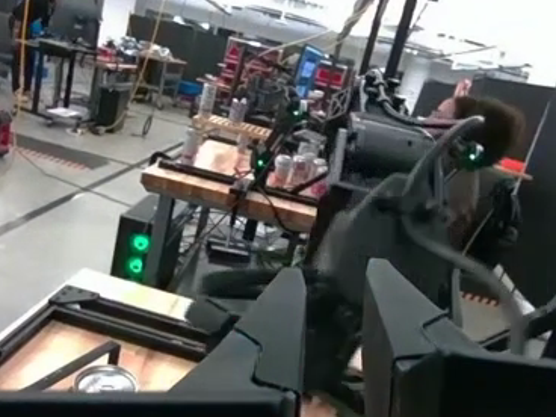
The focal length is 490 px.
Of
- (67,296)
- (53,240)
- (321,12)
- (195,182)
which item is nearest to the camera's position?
(67,296)

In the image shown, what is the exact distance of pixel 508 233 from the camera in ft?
7.18

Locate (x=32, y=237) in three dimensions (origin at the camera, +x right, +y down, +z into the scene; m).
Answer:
(-1.511, 0.180, 2.944)

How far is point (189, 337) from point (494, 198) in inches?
69.03

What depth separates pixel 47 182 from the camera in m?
3.87

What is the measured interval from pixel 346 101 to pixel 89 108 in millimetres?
5504

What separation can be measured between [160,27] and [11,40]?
5.309ft

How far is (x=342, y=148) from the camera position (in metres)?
0.36

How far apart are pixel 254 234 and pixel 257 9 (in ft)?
10.50

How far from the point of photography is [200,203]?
176.9 centimetres

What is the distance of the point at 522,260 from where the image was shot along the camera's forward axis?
3.63m

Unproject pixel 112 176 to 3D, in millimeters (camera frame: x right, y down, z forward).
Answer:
(-1527, -300, 4453)

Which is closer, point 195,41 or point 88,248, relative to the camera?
point 88,248

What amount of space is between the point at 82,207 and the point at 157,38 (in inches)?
105.50

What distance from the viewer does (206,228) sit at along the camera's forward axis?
278.9 centimetres

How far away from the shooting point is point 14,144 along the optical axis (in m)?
4.56

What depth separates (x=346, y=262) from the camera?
279 mm

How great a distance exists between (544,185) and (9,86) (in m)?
5.40

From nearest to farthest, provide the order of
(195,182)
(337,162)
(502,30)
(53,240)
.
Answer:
(337,162) < (195,182) < (53,240) < (502,30)

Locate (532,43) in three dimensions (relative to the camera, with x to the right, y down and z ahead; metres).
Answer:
(2.243, -1.462, 4.371)

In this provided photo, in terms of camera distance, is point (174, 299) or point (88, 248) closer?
point (174, 299)

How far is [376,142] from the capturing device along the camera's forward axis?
0.35 m

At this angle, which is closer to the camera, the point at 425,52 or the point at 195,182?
the point at 195,182
